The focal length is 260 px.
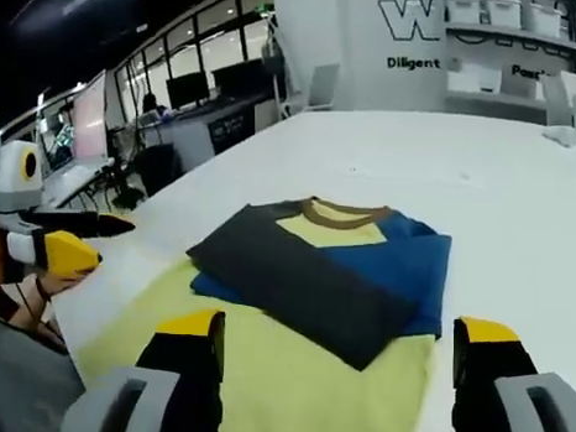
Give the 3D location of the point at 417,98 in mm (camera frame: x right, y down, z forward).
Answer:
(1245, -1158, 2153)

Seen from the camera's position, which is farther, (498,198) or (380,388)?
(498,198)

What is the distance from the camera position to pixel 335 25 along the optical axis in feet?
6.35

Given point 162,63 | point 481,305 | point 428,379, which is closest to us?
point 428,379

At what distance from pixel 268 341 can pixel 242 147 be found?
2.296 ft

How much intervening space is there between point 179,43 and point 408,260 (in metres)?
5.19

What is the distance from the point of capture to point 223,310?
0.28 m

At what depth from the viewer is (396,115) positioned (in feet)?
2.83

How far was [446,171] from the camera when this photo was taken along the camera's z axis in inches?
17.45

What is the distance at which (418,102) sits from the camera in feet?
7.10

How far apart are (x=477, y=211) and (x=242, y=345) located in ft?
1.22

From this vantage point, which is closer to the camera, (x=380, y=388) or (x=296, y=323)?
(x=380, y=388)

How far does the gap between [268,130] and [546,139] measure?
1005 mm

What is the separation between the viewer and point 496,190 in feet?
1.16

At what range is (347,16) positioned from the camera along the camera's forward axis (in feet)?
6.59

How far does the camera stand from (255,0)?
107.59 inches

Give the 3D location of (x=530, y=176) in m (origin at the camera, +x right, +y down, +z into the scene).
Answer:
(0.489, -0.073, 0.356)

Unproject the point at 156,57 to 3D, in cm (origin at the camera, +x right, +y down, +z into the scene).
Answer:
(-288.7, -315.3, 420.0)

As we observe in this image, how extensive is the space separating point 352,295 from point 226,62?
13.827 ft

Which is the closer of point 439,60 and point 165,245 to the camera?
point 165,245

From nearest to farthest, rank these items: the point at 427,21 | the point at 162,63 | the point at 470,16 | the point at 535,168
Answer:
the point at 535,168, the point at 470,16, the point at 427,21, the point at 162,63

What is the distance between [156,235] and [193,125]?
1.93 metres

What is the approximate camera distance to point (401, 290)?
24.4 centimetres
